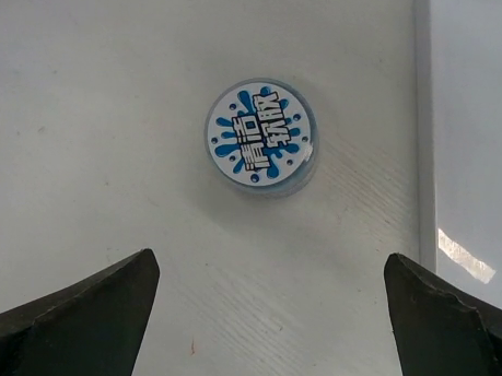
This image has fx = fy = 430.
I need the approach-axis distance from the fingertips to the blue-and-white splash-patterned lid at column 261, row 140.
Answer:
Approx. 0.102 m.
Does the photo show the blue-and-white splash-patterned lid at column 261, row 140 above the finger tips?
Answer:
Yes.
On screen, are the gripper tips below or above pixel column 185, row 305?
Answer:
Above.
